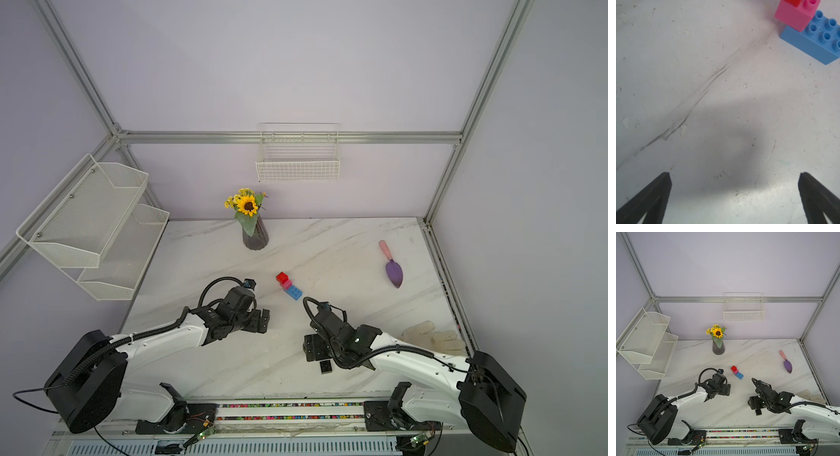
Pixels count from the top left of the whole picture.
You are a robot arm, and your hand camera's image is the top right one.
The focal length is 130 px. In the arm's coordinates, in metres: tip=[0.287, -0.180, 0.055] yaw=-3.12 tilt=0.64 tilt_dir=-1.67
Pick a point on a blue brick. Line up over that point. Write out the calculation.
Blue brick: pixel (815, 42)
Going straight down, the gripper lands at: (733, 166)
Gap right in the picture ≈ 0.082 m
Gap up in the picture ≈ 0.116 m
Picture right, in the arm's axes = (cos(yaw), sin(yaw)) = (cos(-3.12), sin(-3.12)) = (-1.000, -0.022)
Picture up, in the arm's axes = (-sin(yaw), cos(yaw)) = (0.022, -1.000)
Move = gap right * picture right + gap up * picture up = 0.082 * (-1.000, -0.022) + 0.116 * (0.022, -1.000) = (-0.079, -0.118) m
Target = tip + move = (0.287, -0.180) + (-0.079, -0.118) = (0.208, -0.298) m
Distance to move = sqrt((-0.079)^2 + (-0.118)^2) = 0.142 m
Lined up before moving (within 0.02 m)? 0.142 >= 0.02, so no
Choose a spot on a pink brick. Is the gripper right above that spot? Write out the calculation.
Pink brick: pixel (793, 17)
Going straight down, the gripper lands at: (733, 166)
Gap right in the picture ≈ 0.053 m
Gap up in the picture ≈ 0.131 m
Picture right, in the arm's axes = (cos(yaw), sin(yaw)) = (cos(-3.12), sin(-3.12)) = (-1.000, -0.022)
Picture up, in the arm's axes = (-sin(yaw), cos(yaw)) = (0.022, -1.000)
Move = gap right * picture right + gap up * picture up = 0.053 * (-1.000, -0.022) + 0.131 * (0.022, -1.000) = (-0.050, -0.132) m
Target = tip + move = (0.287, -0.180) + (-0.050, -0.132) = (0.237, -0.312) m
Distance to move = sqrt((-0.050)^2 + (-0.132)^2) = 0.141 m
Lined up (within 0.02 m)? 0.141 >= 0.02, so no
